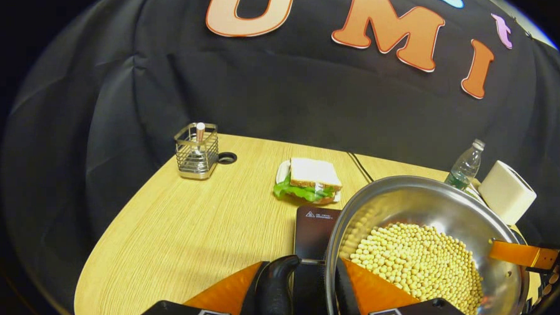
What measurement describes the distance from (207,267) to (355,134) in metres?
0.571

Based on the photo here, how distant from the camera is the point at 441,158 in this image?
0.596 metres

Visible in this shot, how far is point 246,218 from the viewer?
33.7 cm

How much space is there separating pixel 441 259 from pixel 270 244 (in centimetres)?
24.8

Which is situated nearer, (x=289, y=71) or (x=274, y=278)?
(x=274, y=278)

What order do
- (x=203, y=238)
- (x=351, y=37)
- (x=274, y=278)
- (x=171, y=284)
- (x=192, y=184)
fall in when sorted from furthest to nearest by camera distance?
(x=351, y=37) > (x=192, y=184) > (x=203, y=238) > (x=171, y=284) > (x=274, y=278)

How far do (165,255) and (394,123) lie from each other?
70.4cm

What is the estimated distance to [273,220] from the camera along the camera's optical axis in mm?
342

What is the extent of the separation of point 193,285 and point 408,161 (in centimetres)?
74.9

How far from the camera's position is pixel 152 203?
33.4cm

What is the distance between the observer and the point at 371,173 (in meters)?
0.525

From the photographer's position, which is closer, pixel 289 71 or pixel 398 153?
pixel 289 71

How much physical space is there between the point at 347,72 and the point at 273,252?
1.777 feet

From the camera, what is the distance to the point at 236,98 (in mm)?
599

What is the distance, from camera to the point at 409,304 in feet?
0.173

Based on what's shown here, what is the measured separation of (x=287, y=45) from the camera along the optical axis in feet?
1.620

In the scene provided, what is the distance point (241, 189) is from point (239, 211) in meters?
0.070

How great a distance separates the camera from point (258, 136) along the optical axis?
2.153 feet

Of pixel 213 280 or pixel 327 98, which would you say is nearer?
pixel 213 280

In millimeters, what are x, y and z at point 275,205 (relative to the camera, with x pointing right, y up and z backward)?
(-10, -105, -380)

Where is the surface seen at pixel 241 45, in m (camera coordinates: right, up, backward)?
(-0.122, 0.386, -0.510)

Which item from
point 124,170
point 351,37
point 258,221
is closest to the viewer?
point 258,221

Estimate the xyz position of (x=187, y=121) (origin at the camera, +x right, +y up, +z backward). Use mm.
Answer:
(-337, 155, -667)
